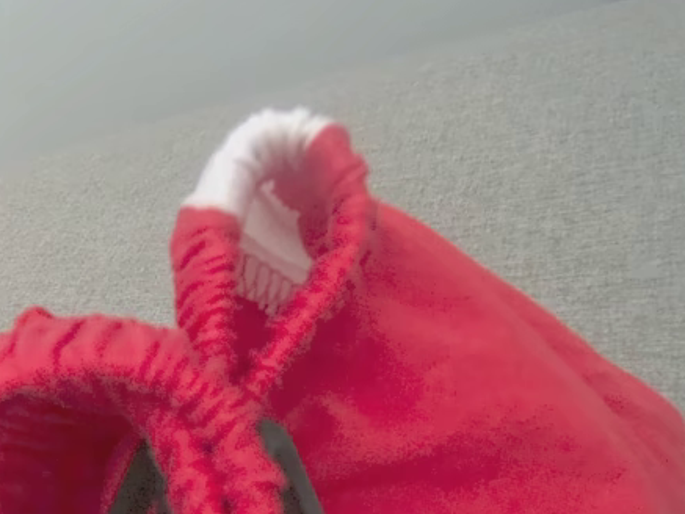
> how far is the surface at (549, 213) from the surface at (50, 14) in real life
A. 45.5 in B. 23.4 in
B
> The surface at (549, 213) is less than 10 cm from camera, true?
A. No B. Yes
A
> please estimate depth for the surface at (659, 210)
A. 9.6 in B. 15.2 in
A
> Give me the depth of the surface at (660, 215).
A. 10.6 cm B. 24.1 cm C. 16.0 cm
B
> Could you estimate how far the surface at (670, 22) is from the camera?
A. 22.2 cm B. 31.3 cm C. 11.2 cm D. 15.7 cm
B
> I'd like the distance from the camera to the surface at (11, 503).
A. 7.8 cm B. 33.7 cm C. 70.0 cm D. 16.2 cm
A
